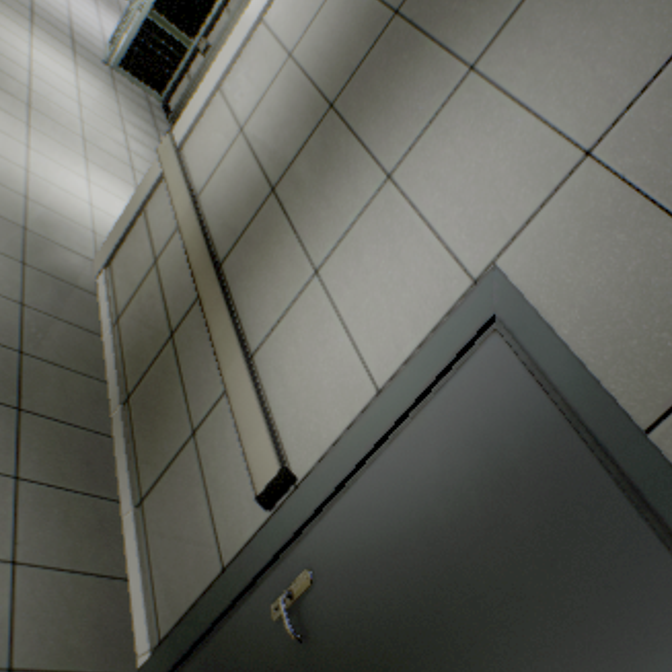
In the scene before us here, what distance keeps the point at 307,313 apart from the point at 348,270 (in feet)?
0.86

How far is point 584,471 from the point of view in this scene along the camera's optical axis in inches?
58.8

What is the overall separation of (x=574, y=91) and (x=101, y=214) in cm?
492

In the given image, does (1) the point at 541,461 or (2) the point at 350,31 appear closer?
(1) the point at 541,461

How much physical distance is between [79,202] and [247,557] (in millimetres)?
4517

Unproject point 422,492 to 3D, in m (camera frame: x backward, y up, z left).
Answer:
(-1.88, -0.47, -0.26)

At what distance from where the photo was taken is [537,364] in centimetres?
173

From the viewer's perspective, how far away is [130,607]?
9.69ft

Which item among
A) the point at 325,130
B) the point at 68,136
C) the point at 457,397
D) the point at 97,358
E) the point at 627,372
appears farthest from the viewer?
the point at 68,136

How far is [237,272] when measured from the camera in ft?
11.5

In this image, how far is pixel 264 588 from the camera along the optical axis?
2.28 meters

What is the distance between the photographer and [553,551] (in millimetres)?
1463

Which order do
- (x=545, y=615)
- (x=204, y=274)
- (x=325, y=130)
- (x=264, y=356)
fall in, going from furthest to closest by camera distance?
(x=204, y=274) → (x=325, y=130) → (x=264, y=356) → (x=545, y=615)

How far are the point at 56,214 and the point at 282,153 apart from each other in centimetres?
277

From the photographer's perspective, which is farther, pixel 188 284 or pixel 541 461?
pixel 188 284

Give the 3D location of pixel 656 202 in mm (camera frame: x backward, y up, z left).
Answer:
(-1688, 341, -837)

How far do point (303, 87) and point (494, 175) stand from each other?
1.78m

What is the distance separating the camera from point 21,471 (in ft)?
10.7

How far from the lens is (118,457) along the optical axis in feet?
12.2

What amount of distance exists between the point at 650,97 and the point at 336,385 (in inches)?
53.3

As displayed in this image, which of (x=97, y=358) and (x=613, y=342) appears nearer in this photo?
(x=613, y=342)

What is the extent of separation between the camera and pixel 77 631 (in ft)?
8.87

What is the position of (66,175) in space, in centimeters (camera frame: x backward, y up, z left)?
(-642, 129, 225)
